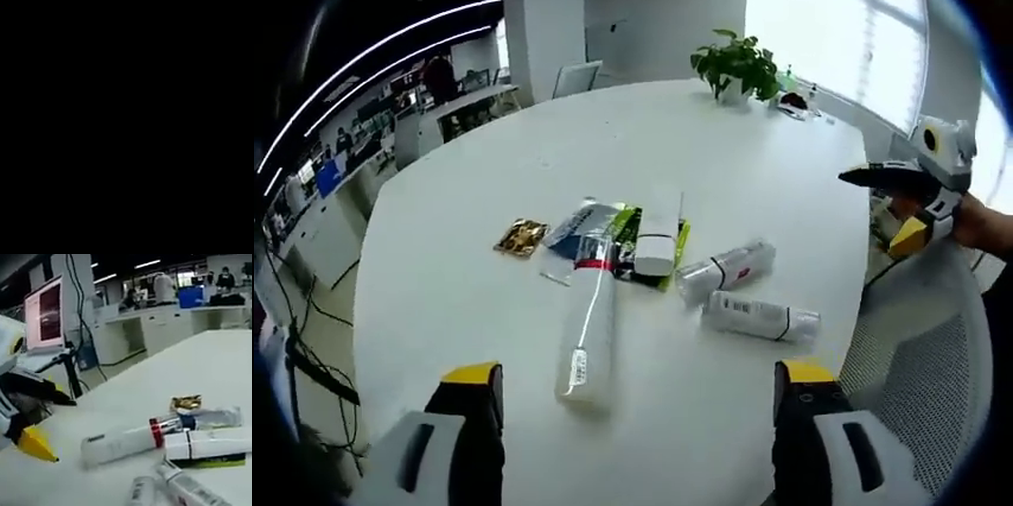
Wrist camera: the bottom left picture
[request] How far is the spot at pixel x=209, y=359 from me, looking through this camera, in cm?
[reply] 74.2 cm
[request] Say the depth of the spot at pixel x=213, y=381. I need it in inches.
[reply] 22.5 in
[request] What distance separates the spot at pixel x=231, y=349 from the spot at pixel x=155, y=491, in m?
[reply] 0.666 m
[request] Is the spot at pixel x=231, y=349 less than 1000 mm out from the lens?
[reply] yes
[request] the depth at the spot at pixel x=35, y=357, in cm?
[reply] 86.2 cm
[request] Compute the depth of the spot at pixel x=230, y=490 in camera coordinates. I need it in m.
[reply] 0.250 m
